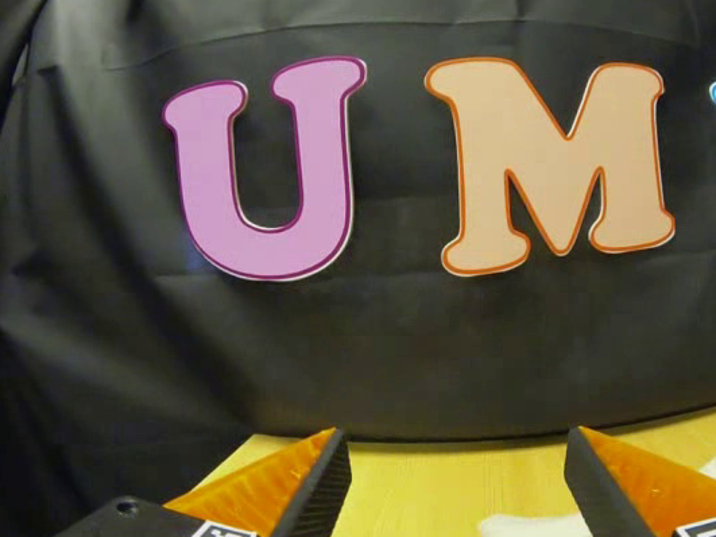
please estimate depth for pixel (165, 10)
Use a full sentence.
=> Pixel (165, 10) sits 20.4in from the camera.
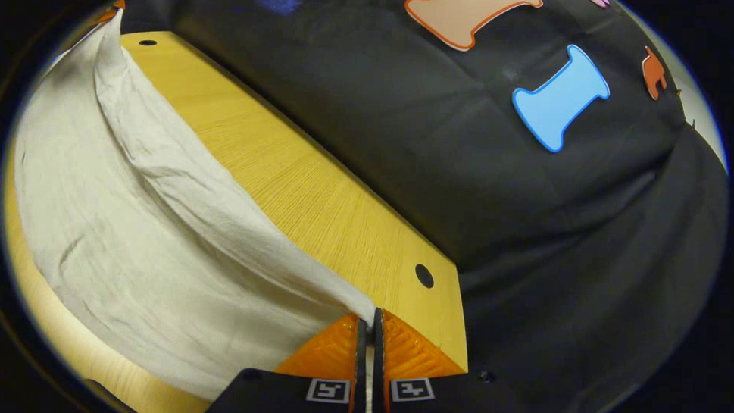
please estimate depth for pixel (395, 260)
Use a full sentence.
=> Pixel (395, 260) sits 15.2in from the camera.
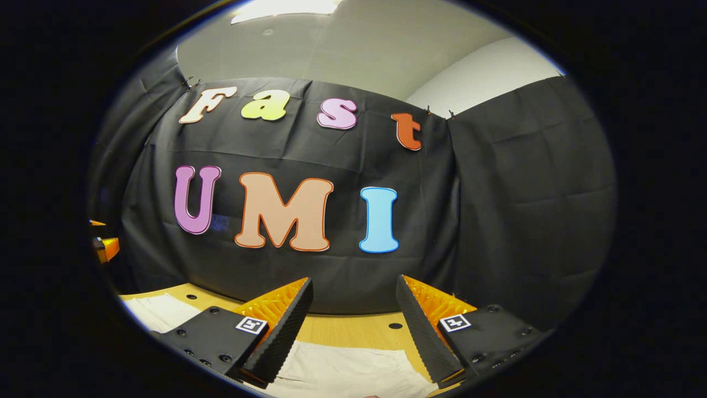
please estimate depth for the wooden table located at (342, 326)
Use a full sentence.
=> The wooden table located at (342, 326) sits 19.3in from the camera.
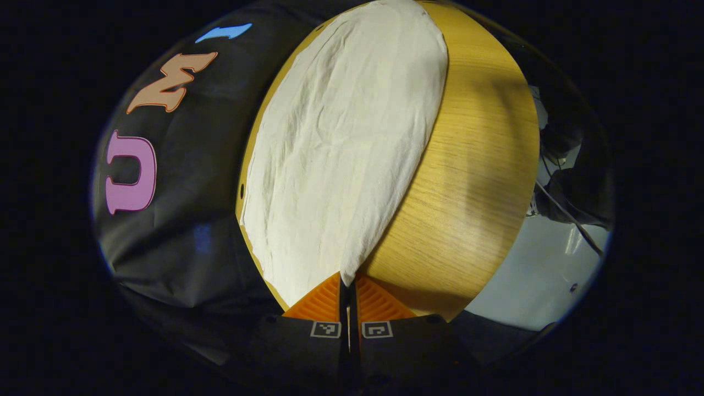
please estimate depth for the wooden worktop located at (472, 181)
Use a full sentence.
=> The wooden worktop located at (472, 181) sits 3.2in from the camera.
